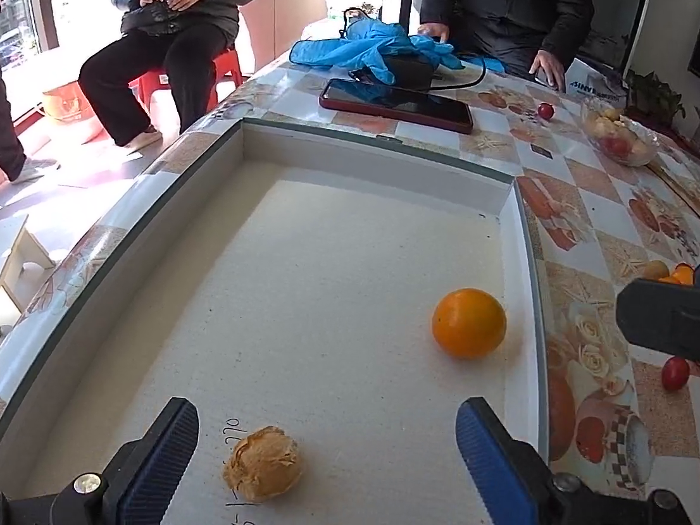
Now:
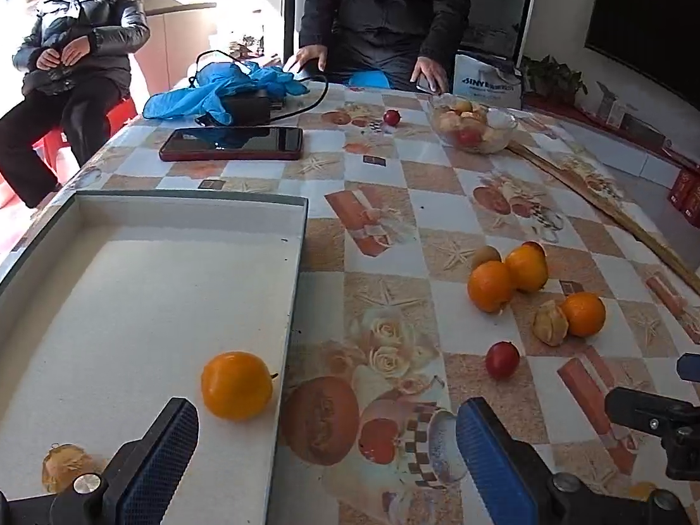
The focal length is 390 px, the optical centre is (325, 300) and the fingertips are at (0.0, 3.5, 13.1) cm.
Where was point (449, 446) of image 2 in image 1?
[639, 450]
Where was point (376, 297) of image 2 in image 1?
[575, 293]
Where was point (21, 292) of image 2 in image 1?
[172, 224]
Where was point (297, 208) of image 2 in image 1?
[500, 184]
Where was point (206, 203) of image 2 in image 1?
[398, 158]
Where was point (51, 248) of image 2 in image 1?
[210, 178]
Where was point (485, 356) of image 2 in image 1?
[662, 368]
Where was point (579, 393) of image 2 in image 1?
out of view
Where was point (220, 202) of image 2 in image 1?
[415, 160]
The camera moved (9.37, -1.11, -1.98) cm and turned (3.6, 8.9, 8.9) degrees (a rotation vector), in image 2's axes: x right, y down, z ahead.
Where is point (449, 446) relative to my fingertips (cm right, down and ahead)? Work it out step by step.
Same point in image 1: (639, 450)
Lens distortion: too large to triangulate
Depth ≈ 19.3 cm
Right of the camera ≈ 6.7 cm
Down from the camera ≈ 7.9 cm
Offset = (right, down, depth) − fingertips = (6.7, 7.9, 19.3) − (0.0, 3.5, 13.1) = (6.7, 4.4, 6.2) cm
Would the fingertips close on that exact spot? no
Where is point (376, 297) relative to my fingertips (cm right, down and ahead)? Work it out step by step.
Same point in image 1: (575, 293)
Lens distortion: too large to triangulate
Depth ≈ 26.4 cm
Right of the camera = (x − centre x) × depth ÷ focal length = (376 − 325) × 26.4 ÷ 390 = 3.5 cm
Down from the camera = (y − centre y) × depth ÷ focal length = (297 − 300) × 26.4 ÷ 390 = -0.2 cm
Offset = (right, down, depth) − fingertips = (3.5, -0.2, 26.4) − (0.0, 3.5, 13.1) = (3.5, -3.7, 13.3) cm
Would the fingertips close on that exact spot? no
